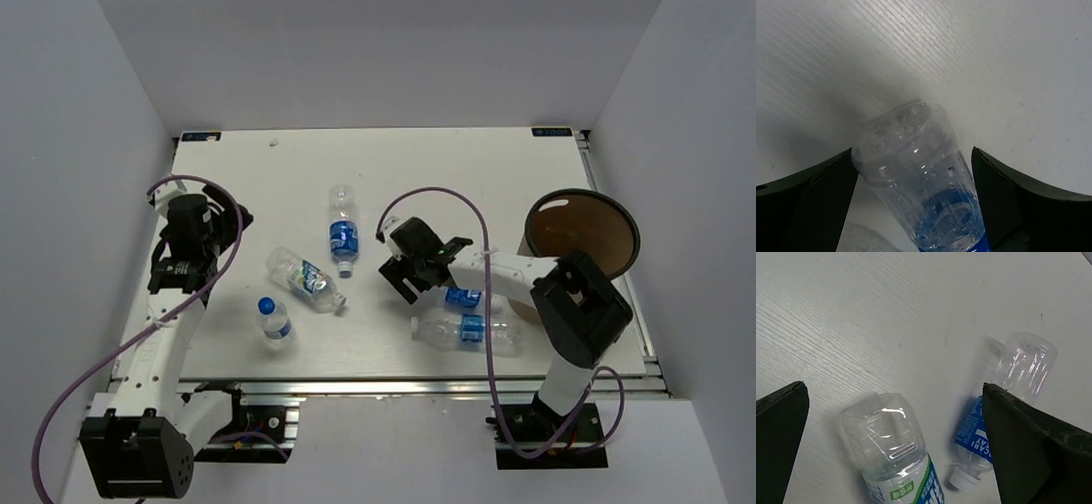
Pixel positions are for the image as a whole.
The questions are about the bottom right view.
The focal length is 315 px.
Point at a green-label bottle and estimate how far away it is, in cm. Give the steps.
Location: (898, 479)
Edge pixels: (866, 485), (931, 460)
Span in pixels = √((931 − 866)² + (485 − 460)²) = 70 px
True span ≈ 6.9 cm
Depth = focal length × true span / span in pixels = 315 × 6.9 / 70 = 31.1 cm
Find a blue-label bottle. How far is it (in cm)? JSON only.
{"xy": [1026, 365], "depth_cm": 38.7}
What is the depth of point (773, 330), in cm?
30.7
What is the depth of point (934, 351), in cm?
39.5
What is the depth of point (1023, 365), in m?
0.387
